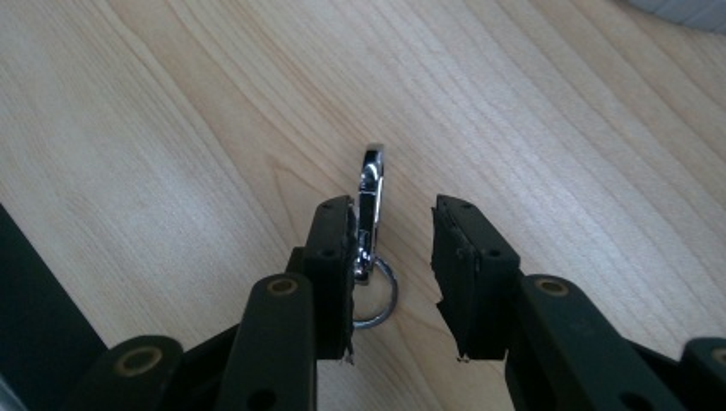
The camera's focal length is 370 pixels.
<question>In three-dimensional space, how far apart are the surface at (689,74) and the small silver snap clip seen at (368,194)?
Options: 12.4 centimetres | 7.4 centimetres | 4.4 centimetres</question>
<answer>12.4 centimetres</answer>
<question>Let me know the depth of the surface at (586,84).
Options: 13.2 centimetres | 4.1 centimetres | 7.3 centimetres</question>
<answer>13.2 centimetres</answer>
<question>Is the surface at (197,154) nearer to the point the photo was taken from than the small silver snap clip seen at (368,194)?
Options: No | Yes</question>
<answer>No</answer>
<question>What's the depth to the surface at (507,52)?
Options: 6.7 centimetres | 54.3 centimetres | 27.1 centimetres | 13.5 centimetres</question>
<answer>13.5 centimetres</answer>
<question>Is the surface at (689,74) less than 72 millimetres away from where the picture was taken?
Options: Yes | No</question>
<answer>No</answer>
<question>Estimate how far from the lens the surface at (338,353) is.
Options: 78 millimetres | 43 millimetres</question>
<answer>78 millimetres</answer>
